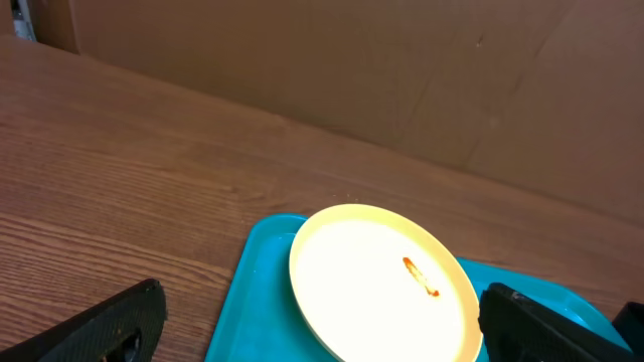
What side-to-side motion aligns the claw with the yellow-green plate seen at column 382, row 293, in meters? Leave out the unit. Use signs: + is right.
0.057
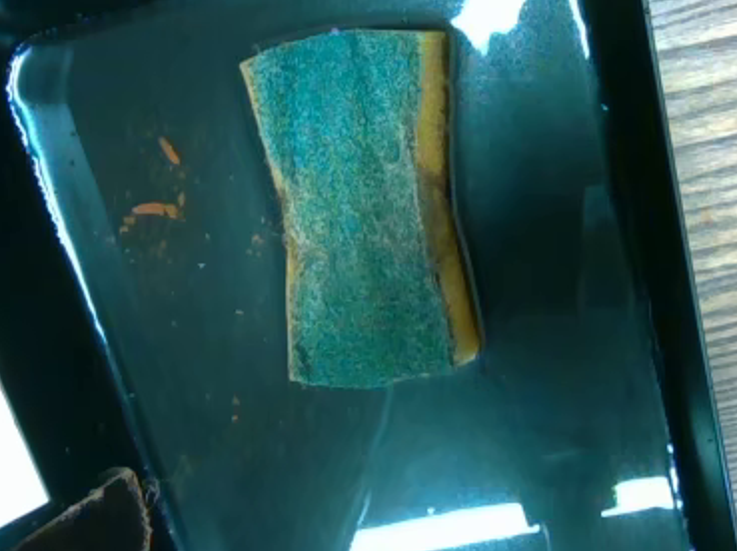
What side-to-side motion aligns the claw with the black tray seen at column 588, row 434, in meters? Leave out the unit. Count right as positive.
0.044
